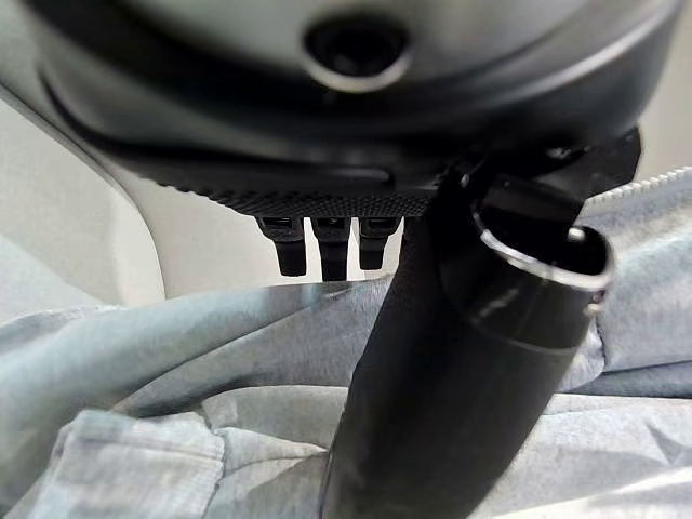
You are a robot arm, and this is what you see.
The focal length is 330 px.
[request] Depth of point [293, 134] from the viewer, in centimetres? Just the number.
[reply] 5.6
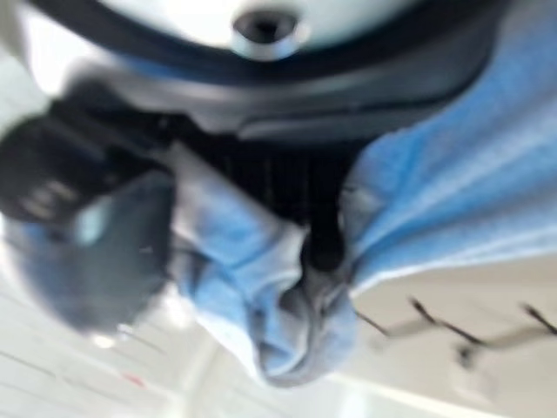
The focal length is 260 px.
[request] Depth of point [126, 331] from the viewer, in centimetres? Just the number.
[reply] 7.1
